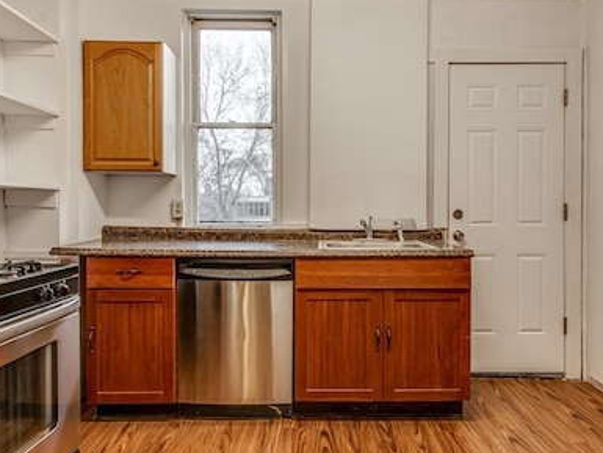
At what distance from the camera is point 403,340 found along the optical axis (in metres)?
2.56

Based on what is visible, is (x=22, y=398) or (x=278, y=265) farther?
(x=278, y=265)

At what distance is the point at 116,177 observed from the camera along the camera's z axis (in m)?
3.30

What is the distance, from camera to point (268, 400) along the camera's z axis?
103 inches

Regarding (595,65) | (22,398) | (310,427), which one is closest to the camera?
(22,398)

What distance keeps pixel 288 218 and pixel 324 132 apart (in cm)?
60

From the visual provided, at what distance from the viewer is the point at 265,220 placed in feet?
10.9

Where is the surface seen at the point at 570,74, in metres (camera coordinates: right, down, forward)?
(1.75, -0.99, 3.18)

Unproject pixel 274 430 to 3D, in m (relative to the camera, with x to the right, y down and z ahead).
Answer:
(-0.13, 1.00, 2.50)

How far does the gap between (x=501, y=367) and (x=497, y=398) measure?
1.33 ft

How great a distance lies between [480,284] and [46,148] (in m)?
2.76

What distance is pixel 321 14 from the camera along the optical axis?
3137 mm

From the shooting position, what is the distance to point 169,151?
3.10 meters

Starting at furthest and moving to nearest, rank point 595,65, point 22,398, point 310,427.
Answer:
point 595,65
point 310,427
point 22,398

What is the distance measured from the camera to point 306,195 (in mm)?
3270

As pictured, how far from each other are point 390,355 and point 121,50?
89.9 inches

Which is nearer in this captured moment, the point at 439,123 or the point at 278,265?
the point at 278,265

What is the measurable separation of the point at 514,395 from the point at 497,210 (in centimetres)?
114

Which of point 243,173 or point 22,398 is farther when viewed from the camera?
point 243,173

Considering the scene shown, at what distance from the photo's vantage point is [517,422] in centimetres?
257

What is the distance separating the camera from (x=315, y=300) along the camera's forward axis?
2574mm

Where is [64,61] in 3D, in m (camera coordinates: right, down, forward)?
(-1.34, -0.93, 2.86)

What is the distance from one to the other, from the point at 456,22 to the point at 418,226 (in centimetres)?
135
